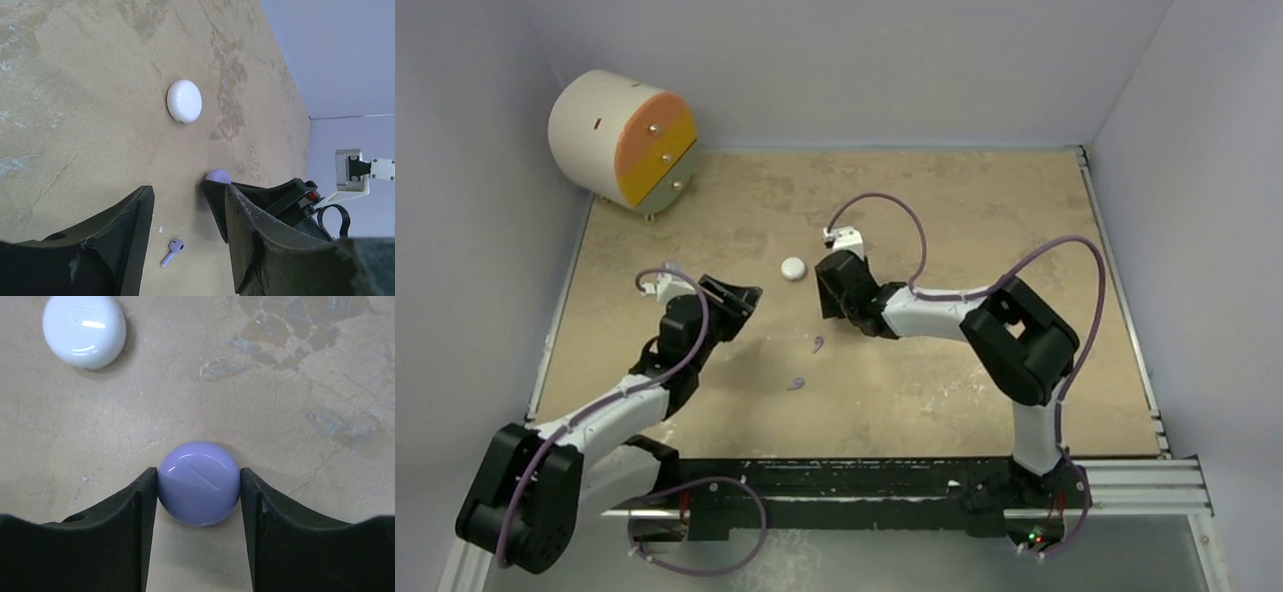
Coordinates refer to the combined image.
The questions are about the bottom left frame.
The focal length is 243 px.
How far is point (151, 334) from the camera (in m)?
0.16
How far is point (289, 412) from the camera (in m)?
0.16
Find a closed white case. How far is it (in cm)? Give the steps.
Location: (84, 330)
Opposite edges: (43, 333), (126, 333)
Size in the image = 126 - 43 = 83 px
Actual size ≈ 4.9 cm
Depth = focal length × actual size / size in the image = 243 × 4.9 / 83 = 14.3 cm
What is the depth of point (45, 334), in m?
0.14
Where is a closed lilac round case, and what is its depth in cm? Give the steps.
Location: (198, 483)
Opposite edges: (198, 441), (198, 526)
Size in the image = 526 - 441 = 85 px
Actual size ≈ 4.9 cm
Depth = focal length × actual size / size in the image = 243 × 4.9 / 85 = 14.0 cm
